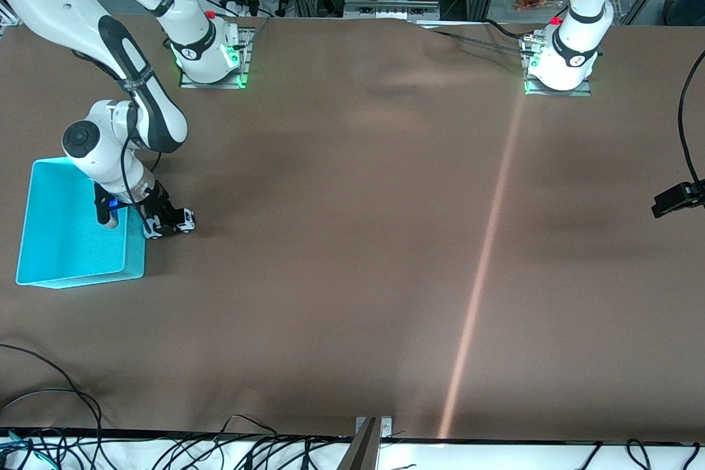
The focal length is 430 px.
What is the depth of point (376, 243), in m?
1.100
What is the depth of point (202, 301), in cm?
104.9
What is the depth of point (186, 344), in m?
1.019
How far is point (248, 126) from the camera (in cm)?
120.9
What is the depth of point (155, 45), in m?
1.293
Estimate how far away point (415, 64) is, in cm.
124.6
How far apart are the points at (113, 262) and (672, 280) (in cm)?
141.1
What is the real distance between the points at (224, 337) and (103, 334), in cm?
29.5
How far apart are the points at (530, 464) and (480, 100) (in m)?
0.946
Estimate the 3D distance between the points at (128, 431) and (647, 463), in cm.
116.2
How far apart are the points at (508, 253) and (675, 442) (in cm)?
55.1
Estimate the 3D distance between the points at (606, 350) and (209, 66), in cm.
128.7
